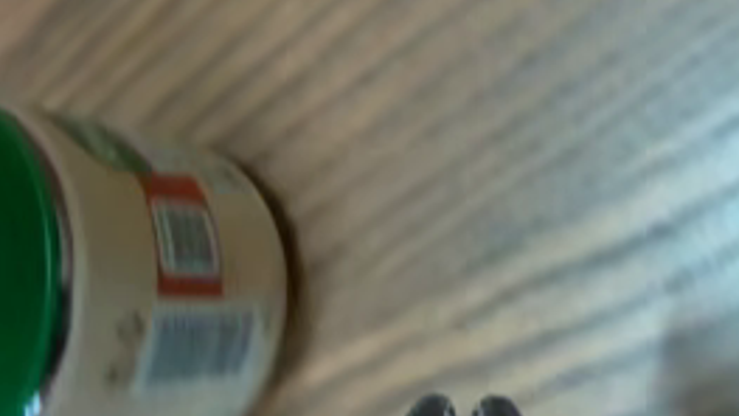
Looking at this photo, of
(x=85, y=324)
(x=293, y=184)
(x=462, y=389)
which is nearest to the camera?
(x=85, y=324)

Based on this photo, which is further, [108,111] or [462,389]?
[108,111]

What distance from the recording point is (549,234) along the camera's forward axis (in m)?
0.17

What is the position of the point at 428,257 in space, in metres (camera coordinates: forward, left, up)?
(0.179, -0.012, -0.009)

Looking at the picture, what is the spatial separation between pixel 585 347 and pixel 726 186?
37 mm

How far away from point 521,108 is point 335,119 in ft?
0.14

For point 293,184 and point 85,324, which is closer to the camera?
point 85,324

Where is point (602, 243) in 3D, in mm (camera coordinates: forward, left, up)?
(161, -42, -6)

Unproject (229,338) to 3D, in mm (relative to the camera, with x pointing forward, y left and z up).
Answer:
(170, 25, -23)

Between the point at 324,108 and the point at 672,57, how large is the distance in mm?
74

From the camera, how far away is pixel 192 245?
0.16m

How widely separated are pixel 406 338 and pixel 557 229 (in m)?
0.04

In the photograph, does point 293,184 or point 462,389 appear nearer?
point 462,389

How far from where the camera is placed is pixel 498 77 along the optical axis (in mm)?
174

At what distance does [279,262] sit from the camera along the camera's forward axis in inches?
7.35

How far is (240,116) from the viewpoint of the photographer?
20.5 centimetres

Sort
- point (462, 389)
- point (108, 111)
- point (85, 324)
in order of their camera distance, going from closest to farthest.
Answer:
point (85, 324), point (462, 389), point (108, 111)

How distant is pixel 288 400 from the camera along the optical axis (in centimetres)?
19.1

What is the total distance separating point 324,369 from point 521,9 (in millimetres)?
81

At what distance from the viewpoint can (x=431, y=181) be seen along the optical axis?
18.0 cm

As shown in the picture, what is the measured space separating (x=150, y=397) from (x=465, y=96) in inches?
3.08

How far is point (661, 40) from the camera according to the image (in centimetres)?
15.9

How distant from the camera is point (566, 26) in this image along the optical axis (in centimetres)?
16.8
